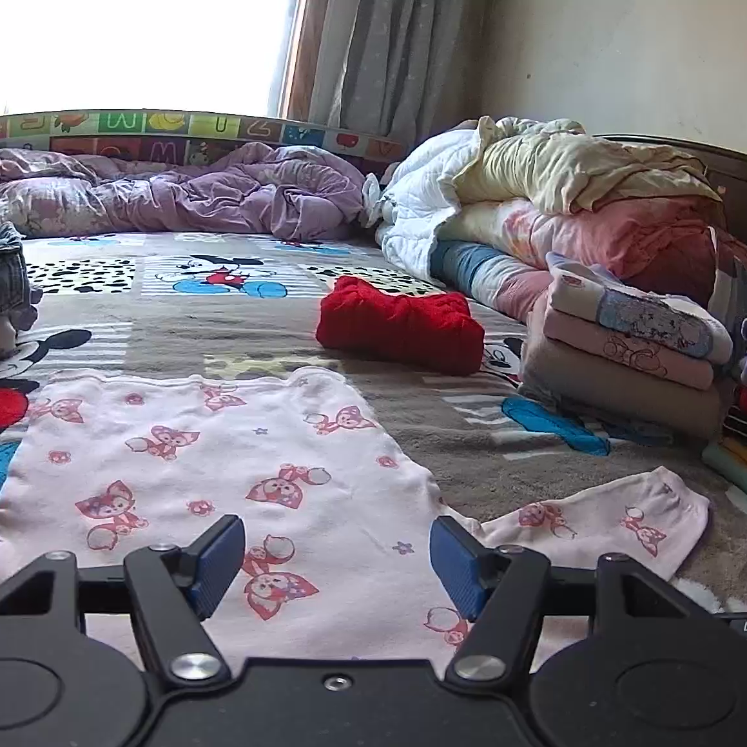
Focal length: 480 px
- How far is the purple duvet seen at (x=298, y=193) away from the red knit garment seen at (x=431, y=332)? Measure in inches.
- approx. 42.3 inches
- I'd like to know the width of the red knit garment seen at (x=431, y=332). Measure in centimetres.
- approx. 7.6 centimetres
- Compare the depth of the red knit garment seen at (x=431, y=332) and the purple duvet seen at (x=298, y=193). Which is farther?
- the purple duvet
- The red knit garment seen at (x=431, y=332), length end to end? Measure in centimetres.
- approx. 18.2 centimetres
